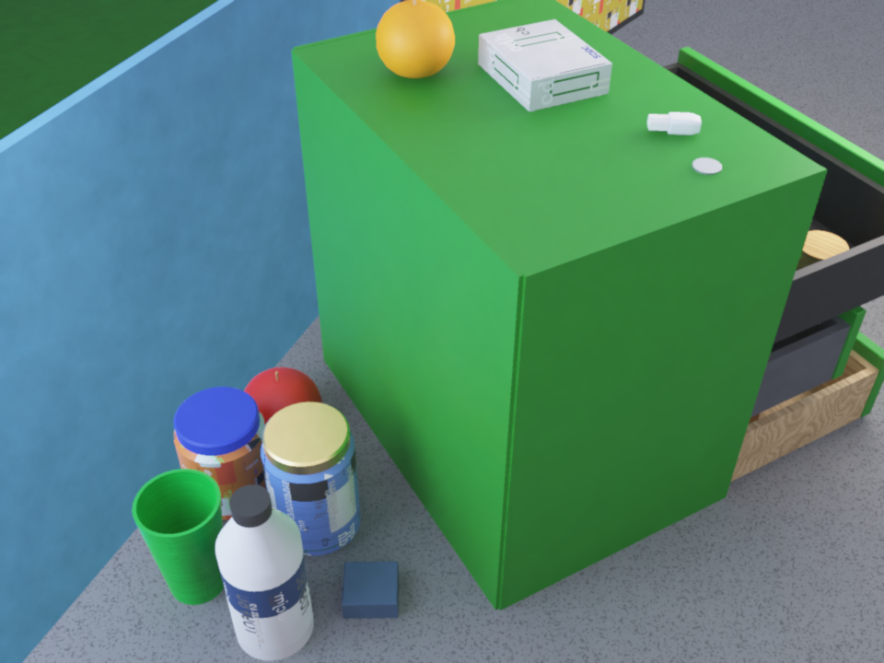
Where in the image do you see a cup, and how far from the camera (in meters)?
(180,513), 0.836 meters

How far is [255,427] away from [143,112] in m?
0.623

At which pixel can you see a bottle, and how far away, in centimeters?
(264,576), 72.6 centimeters

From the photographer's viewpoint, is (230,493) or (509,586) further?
(230,493)

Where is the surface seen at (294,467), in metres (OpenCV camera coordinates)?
(-0.122, 0.112, 0.798)

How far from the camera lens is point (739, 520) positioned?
2.988ft

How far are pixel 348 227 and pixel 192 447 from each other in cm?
23.4

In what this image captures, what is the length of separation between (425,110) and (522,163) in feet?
0.340

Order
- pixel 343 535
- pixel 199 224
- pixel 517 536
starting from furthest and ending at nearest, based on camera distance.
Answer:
pixel 199 224
pixel 343 535
pixel 517 536

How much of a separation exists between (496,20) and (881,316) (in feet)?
1.941

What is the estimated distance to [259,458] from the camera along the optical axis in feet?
2.884

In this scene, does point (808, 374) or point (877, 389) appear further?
point (877, 389)

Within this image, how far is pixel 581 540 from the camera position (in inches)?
32.92

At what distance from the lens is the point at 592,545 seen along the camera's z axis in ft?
2.794

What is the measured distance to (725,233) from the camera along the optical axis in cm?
67.4

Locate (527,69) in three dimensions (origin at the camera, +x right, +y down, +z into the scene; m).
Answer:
(0.066, -0.202, 0.747)

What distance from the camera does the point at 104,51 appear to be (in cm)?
339.8

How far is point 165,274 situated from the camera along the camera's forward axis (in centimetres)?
144.9

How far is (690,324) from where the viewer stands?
28.36 inches
